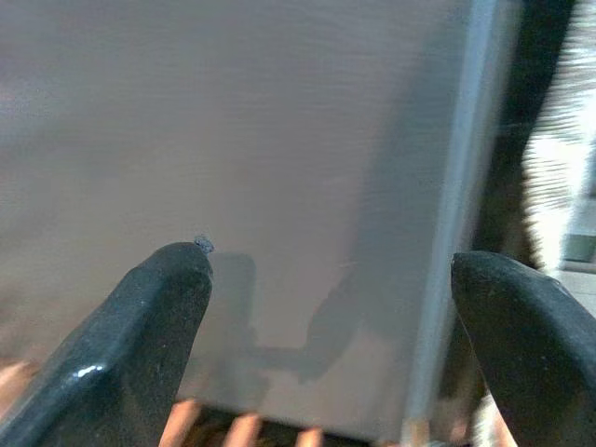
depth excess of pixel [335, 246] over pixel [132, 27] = 2.9 centimeters
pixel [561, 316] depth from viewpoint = 6.3 centimeters
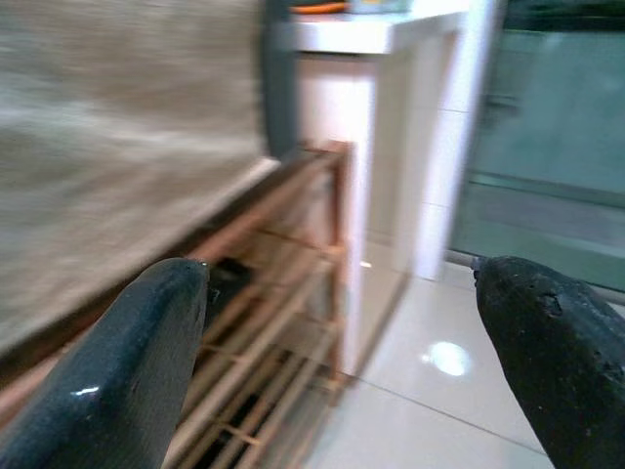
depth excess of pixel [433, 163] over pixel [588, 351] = 98.8 centimeters
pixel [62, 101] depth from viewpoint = 22.3 centimeters
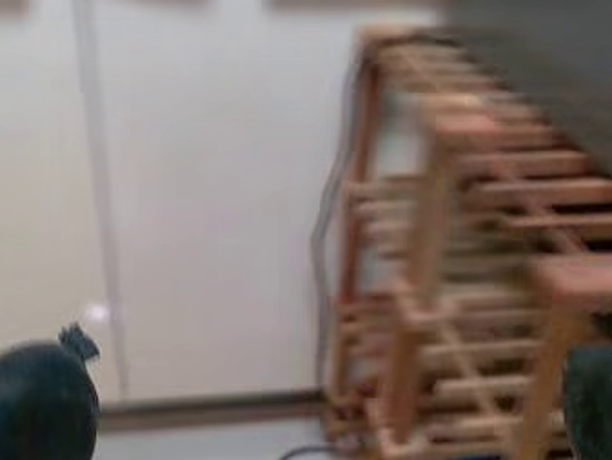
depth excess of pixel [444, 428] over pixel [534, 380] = 32.5 centimeters
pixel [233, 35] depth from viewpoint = 79.6 centimeters
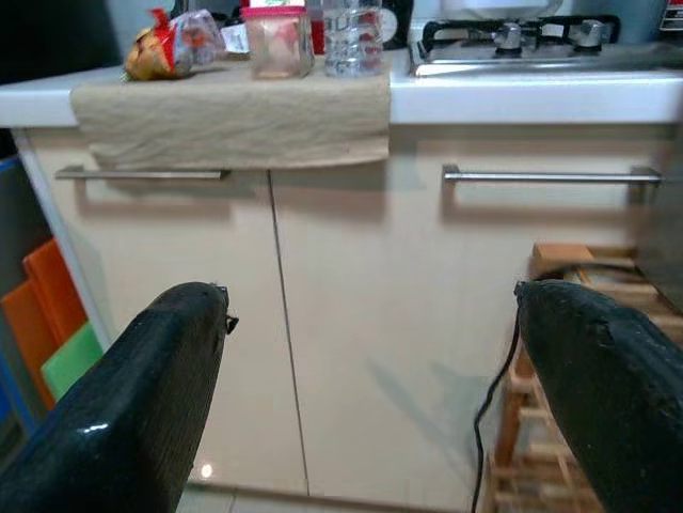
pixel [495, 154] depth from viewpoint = 42.7 centimeters
